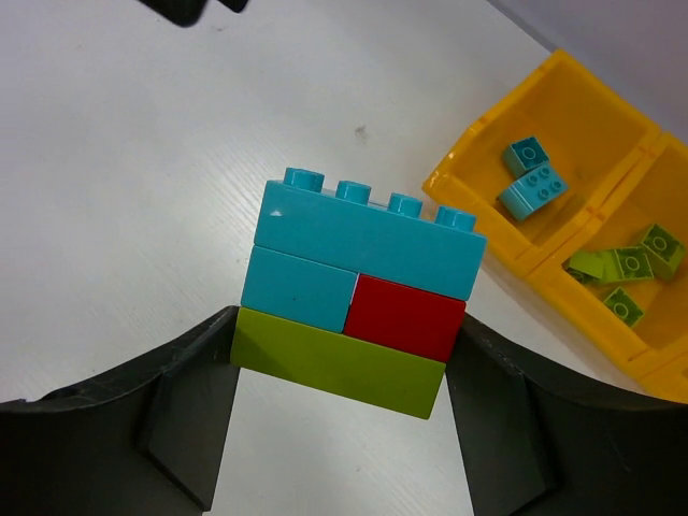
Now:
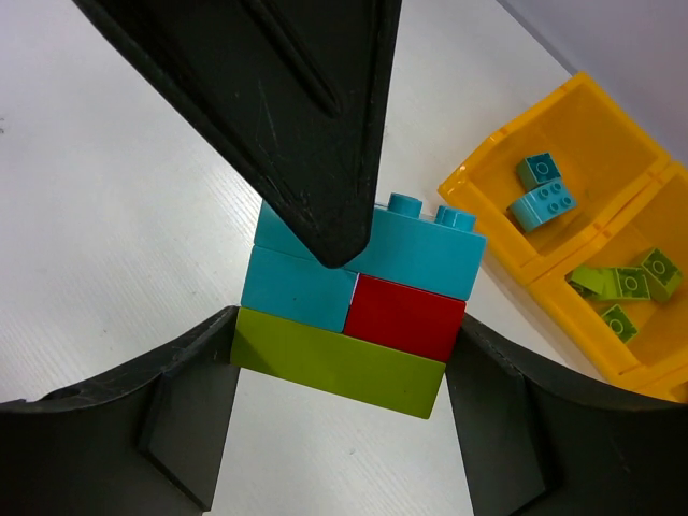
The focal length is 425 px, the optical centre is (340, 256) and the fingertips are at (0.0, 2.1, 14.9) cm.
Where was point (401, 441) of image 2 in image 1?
[402, 441]
